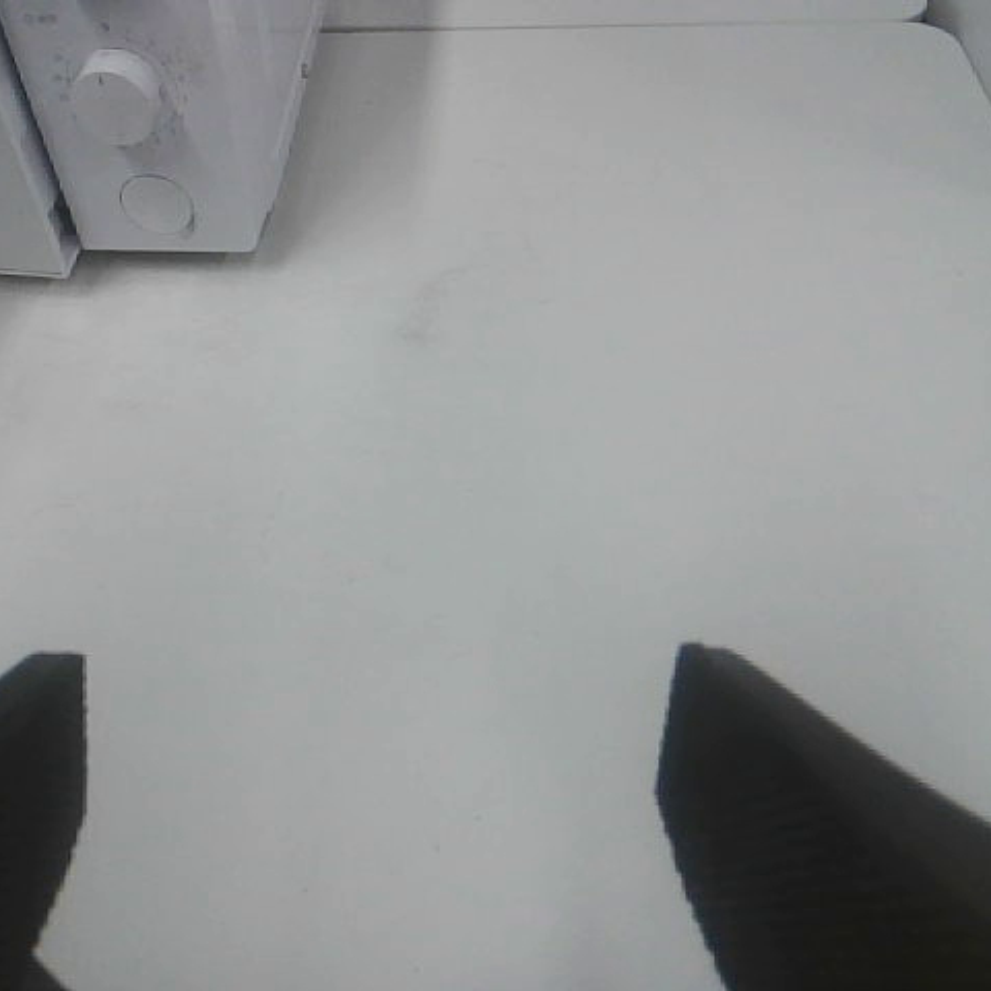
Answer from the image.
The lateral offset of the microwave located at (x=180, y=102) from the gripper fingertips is 0.078m to the left.
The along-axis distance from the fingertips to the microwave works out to 0.389m.
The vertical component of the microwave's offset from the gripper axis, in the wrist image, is 0.055m up.
